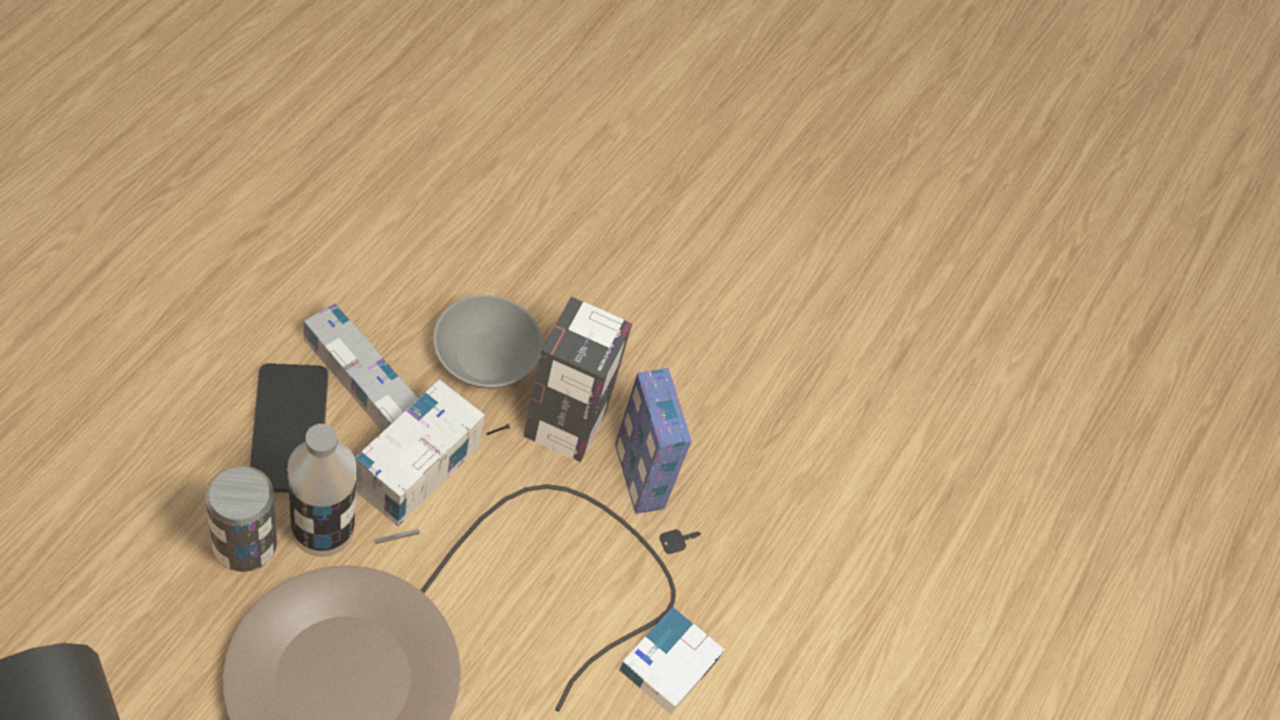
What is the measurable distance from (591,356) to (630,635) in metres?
0.303

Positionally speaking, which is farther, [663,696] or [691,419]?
[691,419]

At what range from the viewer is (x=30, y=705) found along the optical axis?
3.185 feet

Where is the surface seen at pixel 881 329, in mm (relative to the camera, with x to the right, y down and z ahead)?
(299, -38, 1953)

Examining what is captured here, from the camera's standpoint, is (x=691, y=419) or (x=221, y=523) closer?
(x=221, y=523)

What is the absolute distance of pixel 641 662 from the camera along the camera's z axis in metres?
1.644

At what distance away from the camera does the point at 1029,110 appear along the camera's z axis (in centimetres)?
219.0

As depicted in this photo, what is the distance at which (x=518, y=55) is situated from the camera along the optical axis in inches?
82.29

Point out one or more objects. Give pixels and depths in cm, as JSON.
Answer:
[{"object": "box", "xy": [418, 452], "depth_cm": 167.6}]

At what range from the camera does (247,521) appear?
1556 millimetres

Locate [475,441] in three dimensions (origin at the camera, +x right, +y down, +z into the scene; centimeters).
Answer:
(-18.2, 9.0, 174.9)

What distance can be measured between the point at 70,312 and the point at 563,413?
574 millimetres

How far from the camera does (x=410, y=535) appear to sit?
5.584 ft

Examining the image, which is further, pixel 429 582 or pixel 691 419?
pixel 691 419

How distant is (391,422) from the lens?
1728 millimetres

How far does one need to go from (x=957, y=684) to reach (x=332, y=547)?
27.16 inches

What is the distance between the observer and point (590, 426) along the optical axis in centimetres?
171.5

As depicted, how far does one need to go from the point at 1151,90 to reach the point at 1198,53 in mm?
121
